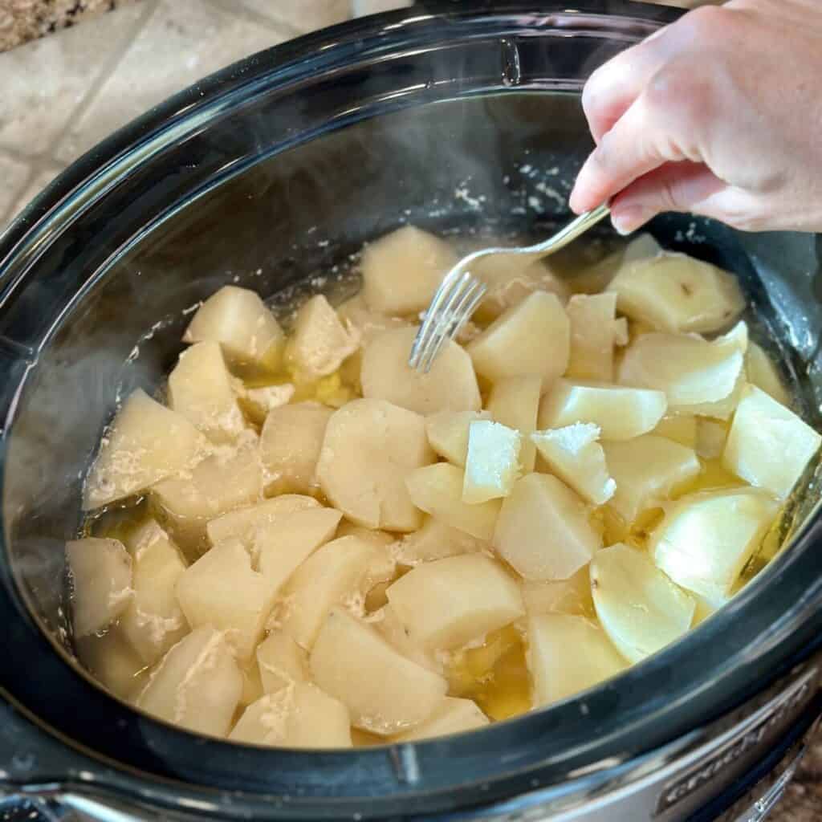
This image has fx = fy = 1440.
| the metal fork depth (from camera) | 585 mm. |
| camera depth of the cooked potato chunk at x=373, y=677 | 480 mm. |
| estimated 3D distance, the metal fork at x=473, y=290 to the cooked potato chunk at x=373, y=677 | 177 mm. |
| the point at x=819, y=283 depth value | 553 mm. |
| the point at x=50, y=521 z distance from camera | 530 mm. |
